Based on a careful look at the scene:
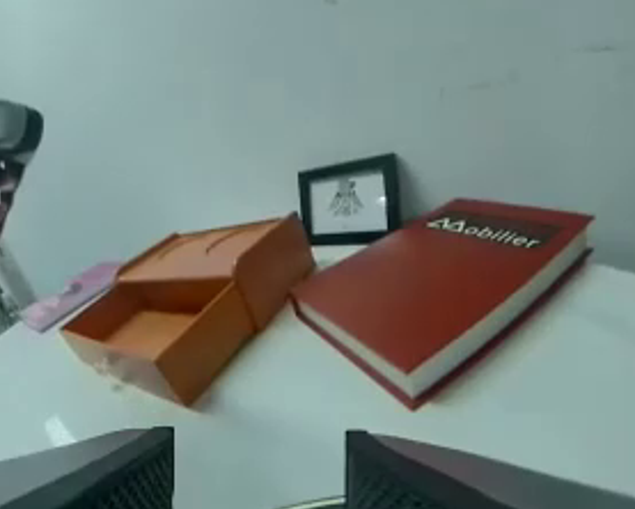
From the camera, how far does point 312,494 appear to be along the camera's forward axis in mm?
178

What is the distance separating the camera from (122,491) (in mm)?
69

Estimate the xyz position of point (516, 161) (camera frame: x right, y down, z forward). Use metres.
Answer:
(0.232, -0.105, 0.380)

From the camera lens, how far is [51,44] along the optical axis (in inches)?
27.06

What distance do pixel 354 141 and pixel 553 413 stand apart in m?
0.389

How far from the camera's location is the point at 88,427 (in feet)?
0.870

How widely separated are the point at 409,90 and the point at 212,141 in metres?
0.356

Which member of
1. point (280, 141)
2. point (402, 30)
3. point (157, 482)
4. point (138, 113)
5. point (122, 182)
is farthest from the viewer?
point (122, 182)

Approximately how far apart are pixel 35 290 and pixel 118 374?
2.929 m

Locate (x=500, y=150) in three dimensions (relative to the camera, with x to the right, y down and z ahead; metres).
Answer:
(0.214, -0.119, 0.384)

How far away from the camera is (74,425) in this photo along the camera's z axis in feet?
0.889

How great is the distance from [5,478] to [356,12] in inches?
19.45

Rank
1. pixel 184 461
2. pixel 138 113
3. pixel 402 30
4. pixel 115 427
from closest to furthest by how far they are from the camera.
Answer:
1. pixel 184 461
2. pixel 115 427
3. pixel 402 30
4. pixel 138 113

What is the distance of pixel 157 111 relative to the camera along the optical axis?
0.621 m

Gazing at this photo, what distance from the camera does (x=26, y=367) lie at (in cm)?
40.9

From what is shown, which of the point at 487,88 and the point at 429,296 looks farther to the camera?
the point at 487,88

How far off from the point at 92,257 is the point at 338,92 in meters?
1.189

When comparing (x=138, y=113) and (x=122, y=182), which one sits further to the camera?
(x=122, y=182)

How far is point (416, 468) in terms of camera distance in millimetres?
87

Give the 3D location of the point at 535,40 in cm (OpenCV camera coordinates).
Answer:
(23.3, -21.8, 31.1)

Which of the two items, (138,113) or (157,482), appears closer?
(157,482)

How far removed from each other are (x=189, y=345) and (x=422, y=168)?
1.147ft

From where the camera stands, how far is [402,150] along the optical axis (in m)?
0.443
